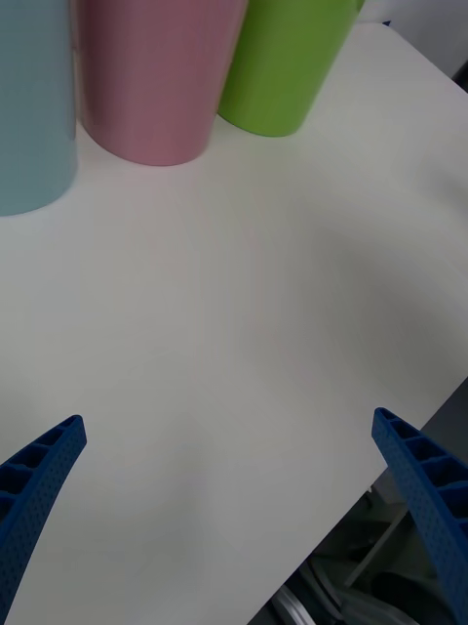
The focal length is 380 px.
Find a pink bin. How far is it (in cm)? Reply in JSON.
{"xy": [143, 81], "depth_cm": 33.8}
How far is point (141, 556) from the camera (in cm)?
23.6
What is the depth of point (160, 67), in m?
0.33
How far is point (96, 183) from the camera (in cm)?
38.3
